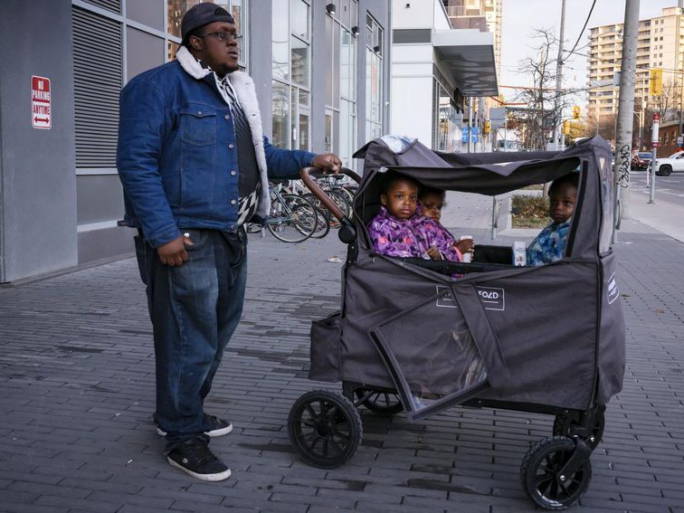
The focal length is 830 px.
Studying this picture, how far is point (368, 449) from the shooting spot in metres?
4.26

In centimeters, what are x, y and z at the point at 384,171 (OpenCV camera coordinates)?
(21, -42, 413)

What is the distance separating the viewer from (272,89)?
16591 millimetres

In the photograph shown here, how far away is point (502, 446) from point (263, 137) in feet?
6.65

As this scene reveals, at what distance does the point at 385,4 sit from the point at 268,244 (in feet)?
61.4

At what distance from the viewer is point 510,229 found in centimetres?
1633

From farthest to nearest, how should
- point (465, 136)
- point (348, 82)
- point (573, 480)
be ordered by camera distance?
1. point (465, 136)
2. point (348, 82)
3. point (573, 480)

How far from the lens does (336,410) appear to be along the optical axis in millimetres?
3957

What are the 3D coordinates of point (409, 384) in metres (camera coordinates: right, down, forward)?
(0.31, 0.58, 3.78)

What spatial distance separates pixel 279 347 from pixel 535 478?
3.14 m

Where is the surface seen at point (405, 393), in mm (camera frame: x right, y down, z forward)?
(288, 616, 3761)

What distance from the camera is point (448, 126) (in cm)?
5104

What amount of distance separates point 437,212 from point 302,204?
31.1 feet

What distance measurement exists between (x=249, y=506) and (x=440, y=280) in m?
1.27

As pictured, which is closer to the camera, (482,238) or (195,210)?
(195,210)

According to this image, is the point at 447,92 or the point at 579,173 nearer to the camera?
the point at 579,173

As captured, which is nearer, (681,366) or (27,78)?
(681,366)

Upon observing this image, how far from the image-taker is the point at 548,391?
11.8ft

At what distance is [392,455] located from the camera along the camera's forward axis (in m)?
4.18

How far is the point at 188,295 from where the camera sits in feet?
12.4

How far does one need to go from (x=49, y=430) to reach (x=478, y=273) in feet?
7.95

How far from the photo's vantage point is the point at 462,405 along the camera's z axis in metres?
3.77

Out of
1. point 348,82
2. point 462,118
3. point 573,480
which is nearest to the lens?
point 573,480
